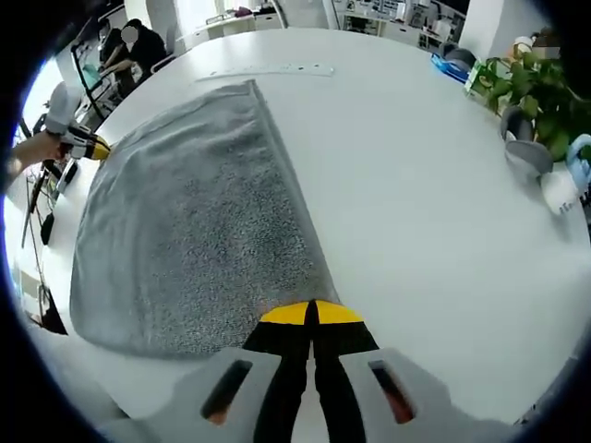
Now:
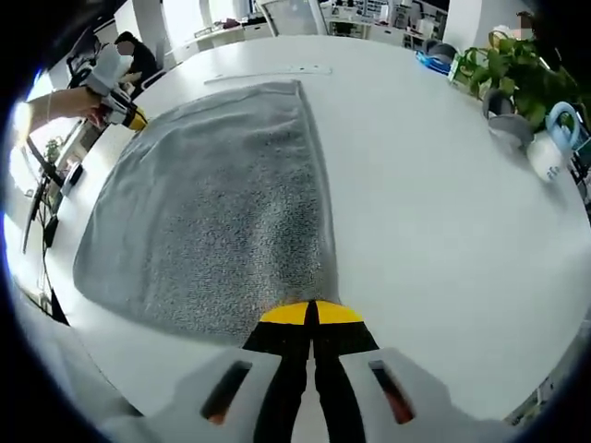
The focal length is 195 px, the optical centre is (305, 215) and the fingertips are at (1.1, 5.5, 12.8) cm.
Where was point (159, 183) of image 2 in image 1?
[132, 210]
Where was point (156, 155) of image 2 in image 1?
[123, 182]
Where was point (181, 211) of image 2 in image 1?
[158, 235]
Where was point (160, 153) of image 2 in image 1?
[126, 180]
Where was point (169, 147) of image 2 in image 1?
[133, 171]
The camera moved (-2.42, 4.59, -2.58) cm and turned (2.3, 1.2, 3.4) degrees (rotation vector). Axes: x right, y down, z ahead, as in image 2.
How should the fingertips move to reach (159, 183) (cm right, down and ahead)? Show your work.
In image 1: (132, 210)
Lens distortion: too large to triangulate
Depth by eye ≈ 17.3 cm
Right of the camera ≈ -16.6 cm
Down from the camera ≈ -3.7 cm
From the fingertips = (right, down, depth) - fingertips = (-16.6, -3.7, 17.3) - (1.1, 5.5, 12.8) = (-17.7, -9.2, 4.5) cm
Is that point where the fingertips would close? no
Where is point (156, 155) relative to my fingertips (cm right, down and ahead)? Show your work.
In image 1: (123, 182)
Lens distortion: too large to triangulate
Depth by eye ≈ 19.3 cm
Right of the camera ≈ -19.7 cm
Down from the camera ≈ -8.0 cm
From the fingertips = (right, down, depth) - fingertips = (-19.7, -8.0, 19.3) - (1.1, 5.5, 12.8) = (-20.8, -13.5, 6.5) cm
Is that point where the fingertips would close? no
